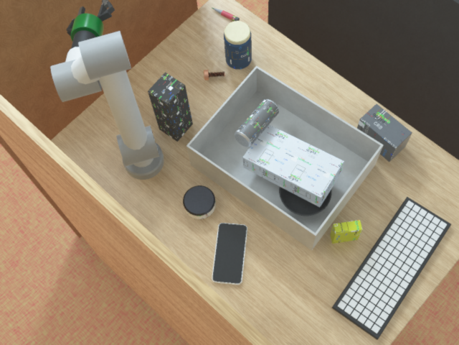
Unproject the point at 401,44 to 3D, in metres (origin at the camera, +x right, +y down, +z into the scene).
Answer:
(0.527, -0.390, 1.924)

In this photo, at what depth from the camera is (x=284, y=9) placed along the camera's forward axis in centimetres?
225.8

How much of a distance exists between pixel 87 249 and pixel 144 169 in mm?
1058

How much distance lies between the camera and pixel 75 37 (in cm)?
146.6

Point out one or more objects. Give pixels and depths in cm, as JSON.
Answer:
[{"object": "box", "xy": [385, 131], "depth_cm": 164.0}]

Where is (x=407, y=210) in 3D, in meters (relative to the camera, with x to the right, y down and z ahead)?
(0.458, 0.097, 1.621)

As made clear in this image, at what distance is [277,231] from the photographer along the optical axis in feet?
5.345

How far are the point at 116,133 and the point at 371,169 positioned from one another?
712 mm

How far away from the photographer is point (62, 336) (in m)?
2.475

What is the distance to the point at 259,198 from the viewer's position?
1551 mm

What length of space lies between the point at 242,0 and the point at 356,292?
1.954 meters

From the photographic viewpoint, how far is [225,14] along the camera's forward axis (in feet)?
6.229

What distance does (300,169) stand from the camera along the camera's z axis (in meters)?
1.588

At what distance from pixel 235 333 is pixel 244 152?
791 millimetres

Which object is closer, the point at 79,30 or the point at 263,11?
the point at 79,30

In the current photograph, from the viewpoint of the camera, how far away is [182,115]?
5.483 ft

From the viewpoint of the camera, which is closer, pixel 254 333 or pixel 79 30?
pixel 254 333

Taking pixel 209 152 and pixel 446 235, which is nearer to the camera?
pixel 446 235
